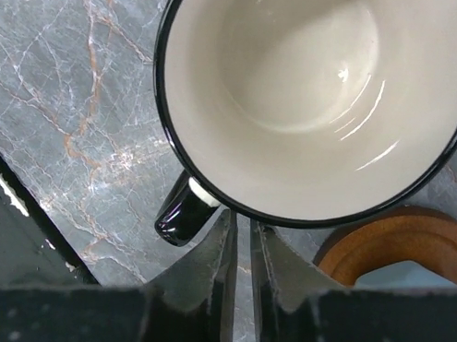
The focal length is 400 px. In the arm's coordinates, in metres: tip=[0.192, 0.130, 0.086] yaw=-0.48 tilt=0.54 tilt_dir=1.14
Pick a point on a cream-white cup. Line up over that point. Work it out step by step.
Cream-white cup: at (320, 78)
Going straight down, the gripper lands at: (250, 152)
Error right in the picture ~ 0.034 m
Error up in the picture ~ 0.043 m
Picture right, in the arm's axes = (cos(yaw), sin(yaw)) = (cos(-0.48), sin(-0.48)) = (0.887, -0.462)
Picture up, in the arm's axes = (-sin(yaw), cos(yaw)) = (0.462, 0.887)
Move = error right * picture right + error up * picture up = 0.034 * (0.887, -0.462) + 0.043 * (0.462, 0.887) = (0.050, 0.022) m
Target = tip + move = (0.192, 0.130) + (0.050, 0.022) = (0.242, 0.152) m
Distance to move = sqrt(0.050**2 + 0.022**2) = 0.055 m
Already lined up (within 0.02 m)? 0.055 >= 0.02, so no
